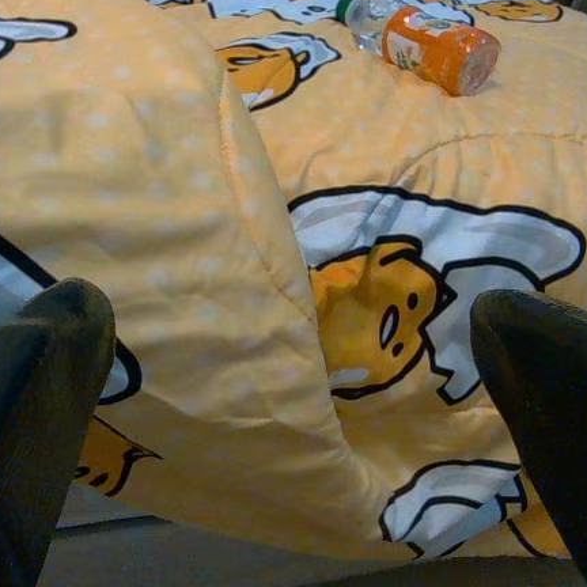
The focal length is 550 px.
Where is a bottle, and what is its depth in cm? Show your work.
Location: (451, 53)
Endpoints: (400, 67), (426, 13)
Apparent size = √((426 − 400)² + (67 − 13)²) = 60 px
Real size ≈ 5.1 cm
Depth = focal length × real size / apparent size = 550 × 5.1 / 60 = 46.8 cm
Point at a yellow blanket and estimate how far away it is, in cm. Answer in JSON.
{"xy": [29, 125], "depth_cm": 25.7}
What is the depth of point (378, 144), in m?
0.40
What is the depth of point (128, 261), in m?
0.26
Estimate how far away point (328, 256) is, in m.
0.36
